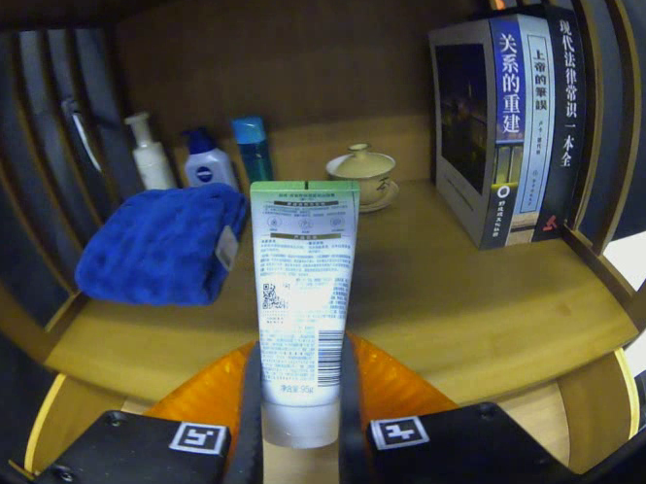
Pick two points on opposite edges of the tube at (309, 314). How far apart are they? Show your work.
Physical size ≈ 3.4 cm
Edge pixels: (257, 314), (346, 314)
Apparent size = 346 - 257 = 89 px
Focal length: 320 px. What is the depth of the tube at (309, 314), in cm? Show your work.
Distance from the camera = focal length * physical size / apparent size = 320 * 3.4 / 89 = 12.2 cm
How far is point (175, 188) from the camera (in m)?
0.444
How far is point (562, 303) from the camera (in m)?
0.192
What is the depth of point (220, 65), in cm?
37.6
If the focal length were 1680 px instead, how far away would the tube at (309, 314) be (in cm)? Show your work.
Distance from the camera = focal length * physical size / apparent size = 1680 * 3.4 / 89 = 64.2 cm
